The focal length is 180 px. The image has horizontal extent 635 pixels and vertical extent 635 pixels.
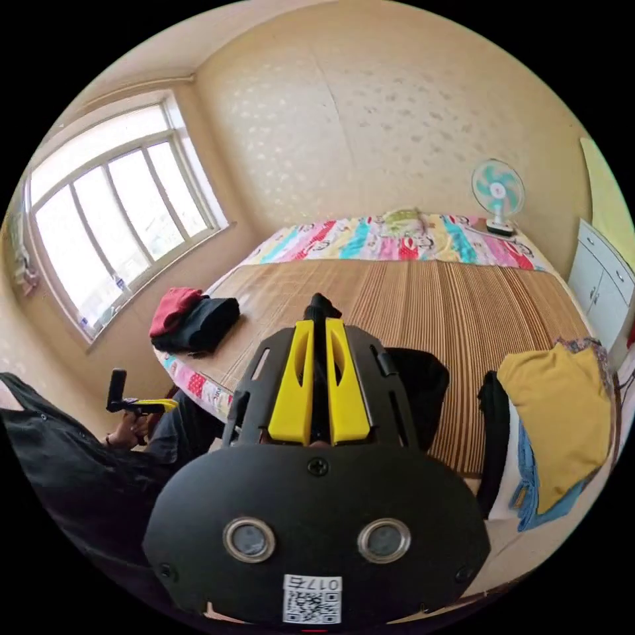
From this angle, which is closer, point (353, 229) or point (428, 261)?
point (428, 261)

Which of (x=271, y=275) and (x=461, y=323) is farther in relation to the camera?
(x=271, y=275)

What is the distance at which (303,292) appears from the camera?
36.46 inches

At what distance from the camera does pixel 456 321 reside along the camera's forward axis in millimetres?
545

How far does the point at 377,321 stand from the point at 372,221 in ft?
3.904

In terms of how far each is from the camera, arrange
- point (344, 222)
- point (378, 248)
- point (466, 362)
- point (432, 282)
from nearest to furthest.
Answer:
point (466, 362) < point (432, 282) < point (378, 248) < point (344, 222)

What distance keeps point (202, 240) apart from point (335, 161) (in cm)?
158.5

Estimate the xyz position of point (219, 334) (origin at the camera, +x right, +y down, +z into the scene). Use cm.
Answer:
(-49.2, 5.3, 84.4)

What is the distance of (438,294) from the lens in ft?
2.160

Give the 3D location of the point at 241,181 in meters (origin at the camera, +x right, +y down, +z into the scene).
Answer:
(-0.926, -1.705, 1.726)

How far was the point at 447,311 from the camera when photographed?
58.7 centimetres

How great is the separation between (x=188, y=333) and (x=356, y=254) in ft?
3.381

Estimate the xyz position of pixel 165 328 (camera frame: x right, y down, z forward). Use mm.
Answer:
(-798, 25, 775)

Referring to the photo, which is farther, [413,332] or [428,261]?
[428,261]

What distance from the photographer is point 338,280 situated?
0.919m

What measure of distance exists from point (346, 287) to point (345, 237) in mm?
668

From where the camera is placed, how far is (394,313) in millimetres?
664

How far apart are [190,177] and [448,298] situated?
9.097 ft

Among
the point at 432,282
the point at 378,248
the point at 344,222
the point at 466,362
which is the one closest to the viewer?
the point at 466,362

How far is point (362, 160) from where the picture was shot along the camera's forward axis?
1197mm

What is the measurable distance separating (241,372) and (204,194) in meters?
2.285

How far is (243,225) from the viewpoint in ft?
6.728

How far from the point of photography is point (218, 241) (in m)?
1.838
